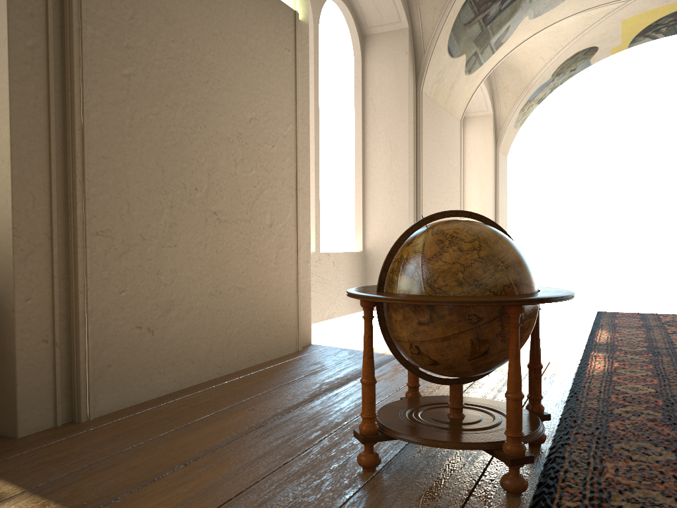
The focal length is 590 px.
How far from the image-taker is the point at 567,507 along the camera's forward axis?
2.71 m

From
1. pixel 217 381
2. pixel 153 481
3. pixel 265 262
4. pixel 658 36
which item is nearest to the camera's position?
pixel 153 481

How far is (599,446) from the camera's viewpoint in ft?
11.6

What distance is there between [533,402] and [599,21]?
14.7 meters

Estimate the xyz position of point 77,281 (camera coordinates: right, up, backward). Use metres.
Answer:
(-1.84, -0.11, -4.13)

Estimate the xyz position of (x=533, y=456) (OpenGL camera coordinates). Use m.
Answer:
(0.95, -0.94, -2.87)

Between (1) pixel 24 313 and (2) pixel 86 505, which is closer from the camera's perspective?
(2) pixel 86 505

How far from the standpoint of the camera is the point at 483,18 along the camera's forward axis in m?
11.7

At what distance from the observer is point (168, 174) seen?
4.94 m

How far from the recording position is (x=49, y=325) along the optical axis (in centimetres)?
403

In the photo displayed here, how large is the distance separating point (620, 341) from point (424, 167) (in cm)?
526

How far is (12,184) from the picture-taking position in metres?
3.77

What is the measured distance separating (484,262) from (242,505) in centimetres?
169

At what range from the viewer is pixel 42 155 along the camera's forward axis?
397 centimetres

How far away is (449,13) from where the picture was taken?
34.5ft

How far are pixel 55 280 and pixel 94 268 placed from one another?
288 mm

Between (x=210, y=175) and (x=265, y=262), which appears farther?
(x=265, y=262)

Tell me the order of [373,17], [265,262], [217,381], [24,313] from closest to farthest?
[24,313] < [217,381] < [265,262] < [373,17]

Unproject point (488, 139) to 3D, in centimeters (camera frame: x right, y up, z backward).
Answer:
(460, 386, -1791)

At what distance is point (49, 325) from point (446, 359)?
272 centimetres

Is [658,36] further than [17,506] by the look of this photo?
Yes

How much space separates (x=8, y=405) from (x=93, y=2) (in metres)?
2.87

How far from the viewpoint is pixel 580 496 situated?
9.27 feet
